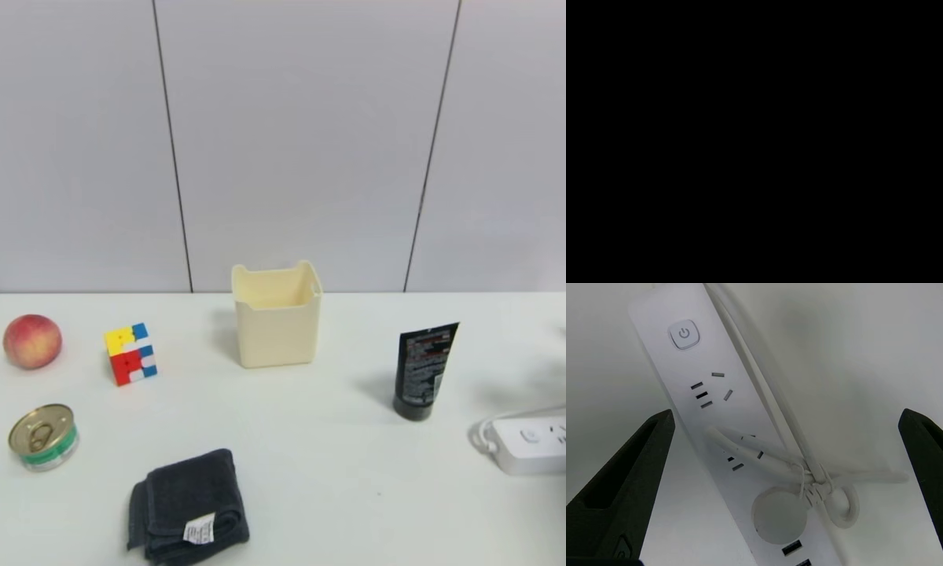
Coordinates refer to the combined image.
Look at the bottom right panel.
Q1. depth from camera for the surface at <699, 416>
A1. The surface at <699, 416> has a depth from the camera of 7.2 inches.

Q2. depth from camera for the strip seen at <722, 415>
A2. The strip seen at <722, 415> has a depth from the camera of 7.2 inches.

Q3. depth from camera for the surface at <710, 483>
A3. The surface at <710, 483> has a depth from the camera of 8.3 inches.

Q4. depth from camera for the surface at <616, 538>
A4. The surface at <616, 538> has a depth from the camera of 2.8 inches.

Q5. depth from camera for the surface at <900, 308>
A5. The surface at <900, 308> has a depth from the camera of 9.5 inches.

